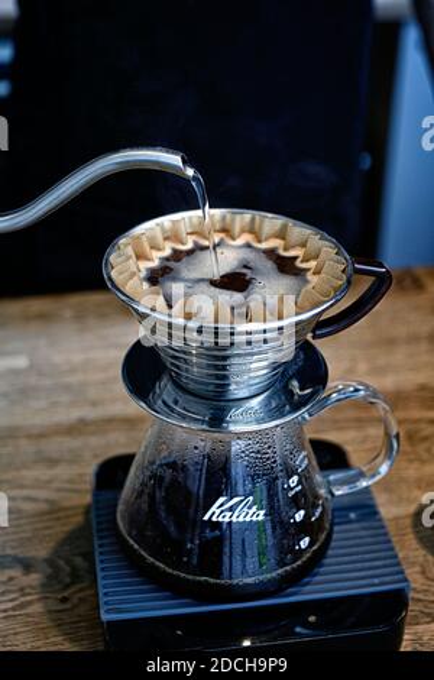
In camera coordinates, the carafe handle at pixel (388, 442) has a depth of 756 millimeters.
The scene depth at the metal rim of dripper at pixel (227, 327) is 638 millimeters.
Ranking point (427, 488) and the glass coffee carafe by depth, the farther comes out as point (427, 488).
The difference in camera distance, point (32, 316) minus point (379, 569), is 247 millimeters.
The camera is separated from the scale platform by 705 millimeters.
The estimated distance from the scale platform at pixel (264, 622) to the glass coffee carafe at pixel (239, 502) is 60 millimeters.
